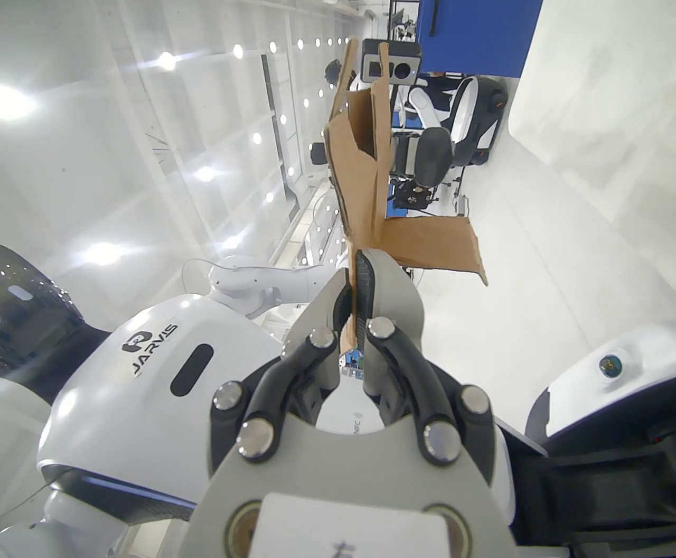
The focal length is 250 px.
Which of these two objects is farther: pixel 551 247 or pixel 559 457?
pixel 551 247

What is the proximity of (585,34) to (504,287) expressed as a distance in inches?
64.38

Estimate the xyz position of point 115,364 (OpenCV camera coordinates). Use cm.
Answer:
(-27.2, 11.4, 27.9)

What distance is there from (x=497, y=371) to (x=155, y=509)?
186.1cm

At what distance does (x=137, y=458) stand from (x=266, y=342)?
20.1 cm

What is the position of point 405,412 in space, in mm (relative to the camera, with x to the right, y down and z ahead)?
(17, 40, 70)

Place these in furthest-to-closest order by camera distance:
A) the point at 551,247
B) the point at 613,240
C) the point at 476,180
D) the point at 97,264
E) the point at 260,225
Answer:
the point at 260,225 → the point at 97,264 → the point at 476,180 → the point at 551,247 → the point at 613,240

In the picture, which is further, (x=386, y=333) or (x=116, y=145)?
(x=116, y=145)

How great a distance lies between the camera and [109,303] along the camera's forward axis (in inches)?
126.11

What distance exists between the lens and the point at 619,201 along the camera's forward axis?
0.816 feet

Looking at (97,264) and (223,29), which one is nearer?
(97,264)

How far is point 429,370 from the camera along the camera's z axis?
73mm

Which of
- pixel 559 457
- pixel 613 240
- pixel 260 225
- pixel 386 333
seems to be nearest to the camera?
pixel 386 333

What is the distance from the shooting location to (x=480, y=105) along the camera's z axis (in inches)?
71.91

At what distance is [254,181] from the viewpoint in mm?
5461

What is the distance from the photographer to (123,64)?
2967mm

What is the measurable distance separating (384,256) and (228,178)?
221.09 inches

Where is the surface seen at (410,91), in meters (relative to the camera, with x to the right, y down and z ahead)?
(0.573, -1.564, 2.220)

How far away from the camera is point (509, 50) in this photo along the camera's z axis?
1.039 metres

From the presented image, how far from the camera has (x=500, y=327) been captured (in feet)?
5.479

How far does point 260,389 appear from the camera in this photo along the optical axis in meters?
0.070

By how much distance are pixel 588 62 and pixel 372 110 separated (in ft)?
1.303

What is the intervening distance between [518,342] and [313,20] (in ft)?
25.933
